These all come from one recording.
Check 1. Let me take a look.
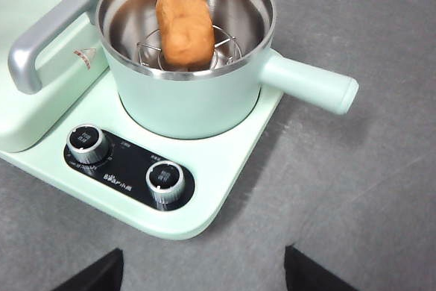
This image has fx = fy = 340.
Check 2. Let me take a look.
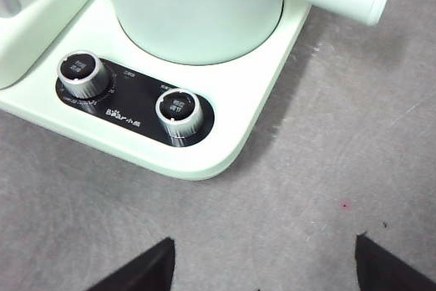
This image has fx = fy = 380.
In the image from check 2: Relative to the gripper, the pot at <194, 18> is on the left.
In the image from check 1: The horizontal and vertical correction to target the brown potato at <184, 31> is one inch left and three inches up.
